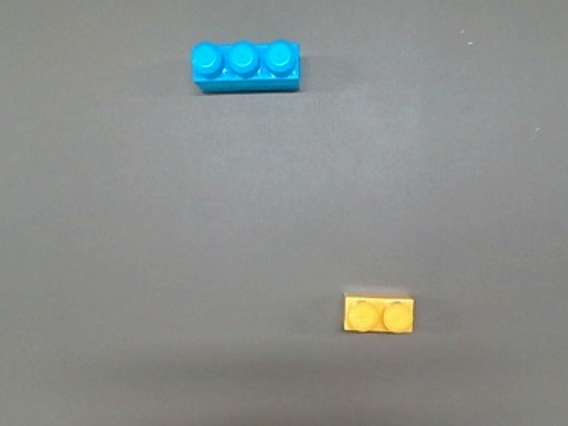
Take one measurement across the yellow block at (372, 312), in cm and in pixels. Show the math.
Actual size ≈ 6.1 cm
Edge pixels: (345, 312), (413, 314)
Size in pixels = √((413 − 345)² + (314 − 312)²) = 68 px
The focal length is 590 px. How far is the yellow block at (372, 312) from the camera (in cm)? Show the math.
Depth = focal length × actual size ÷ size in pixels = 590 × 6.1 ÷ 68 = 52.9 cm
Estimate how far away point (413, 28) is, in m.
0.54
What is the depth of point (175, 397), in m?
0.59
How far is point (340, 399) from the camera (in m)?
0.59
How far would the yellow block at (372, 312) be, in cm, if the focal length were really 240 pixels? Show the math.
Depth = focal length × actual size ÷ size in pixels = 240 × 6.1 ÷ 68 = 21.5 cm
